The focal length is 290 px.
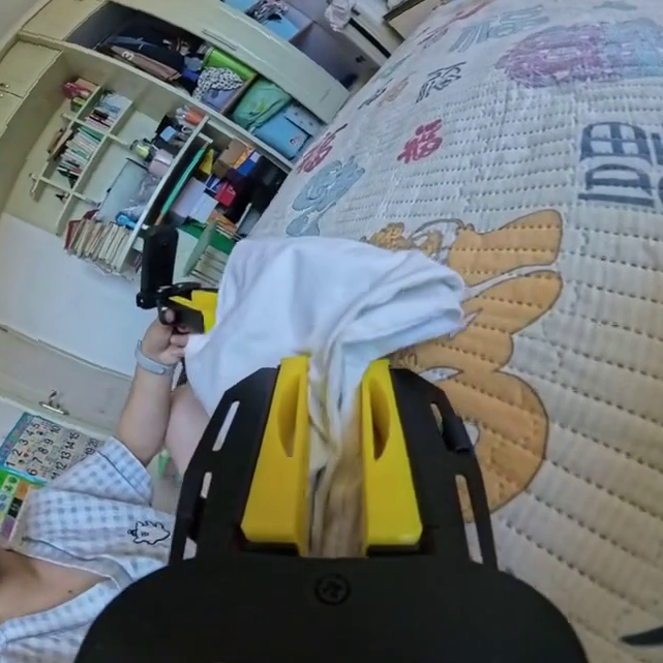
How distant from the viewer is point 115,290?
212.3cm

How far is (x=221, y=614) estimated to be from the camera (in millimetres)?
33

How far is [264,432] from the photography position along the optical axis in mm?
79

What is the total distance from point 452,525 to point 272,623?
44 mm

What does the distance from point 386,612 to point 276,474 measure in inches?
1.68

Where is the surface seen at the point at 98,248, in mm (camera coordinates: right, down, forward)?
(-1521, -585, 1522)

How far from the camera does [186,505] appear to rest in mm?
60

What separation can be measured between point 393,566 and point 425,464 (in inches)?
1.21

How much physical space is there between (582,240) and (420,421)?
0.127 metres

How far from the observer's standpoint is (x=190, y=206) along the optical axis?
2.024 m

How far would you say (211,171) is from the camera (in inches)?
78.80

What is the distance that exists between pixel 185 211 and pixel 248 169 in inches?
23.31

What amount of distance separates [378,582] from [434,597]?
11 mm

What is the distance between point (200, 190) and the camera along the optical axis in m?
2.056

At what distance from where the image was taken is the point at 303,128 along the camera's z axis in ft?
6.825

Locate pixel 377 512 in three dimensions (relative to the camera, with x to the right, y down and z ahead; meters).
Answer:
(0.011, 0.041, 0.058)

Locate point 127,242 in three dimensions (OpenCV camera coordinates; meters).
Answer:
(-1.317, -0.610, 1.587)

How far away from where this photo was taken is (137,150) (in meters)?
1.732
